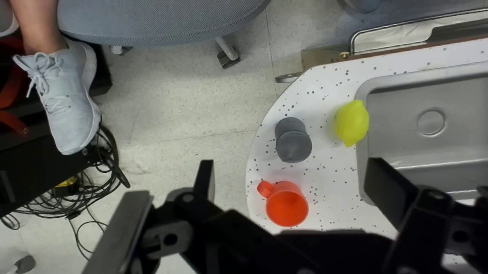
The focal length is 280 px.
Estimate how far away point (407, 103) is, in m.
0.420
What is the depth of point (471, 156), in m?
0.433
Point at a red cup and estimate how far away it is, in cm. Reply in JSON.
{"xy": [287, 204], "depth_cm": 39.5}
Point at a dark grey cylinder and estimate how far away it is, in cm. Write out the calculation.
Location: (294, 142)
Edge pixels: (276, 141), (310, 138)
Size in pixels = √((310 − 276)² + (141 − 138)²) = 34 px
True size ≈ 4.0 cm
Distance from the camera = focal length × true size ÷ size in pixels = 280 × 4.0 ÷ 34 = 32.9 cm
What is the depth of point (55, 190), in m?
1.093
